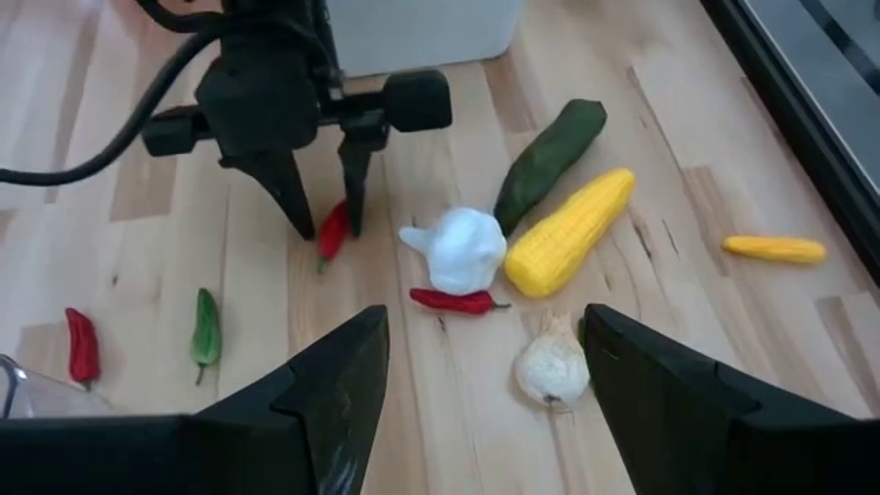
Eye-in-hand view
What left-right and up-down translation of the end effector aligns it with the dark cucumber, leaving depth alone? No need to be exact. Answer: right: 6 cm; up: 0 cm
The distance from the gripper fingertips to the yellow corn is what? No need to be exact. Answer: 19 cm
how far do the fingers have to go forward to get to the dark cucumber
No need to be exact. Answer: 22 cm
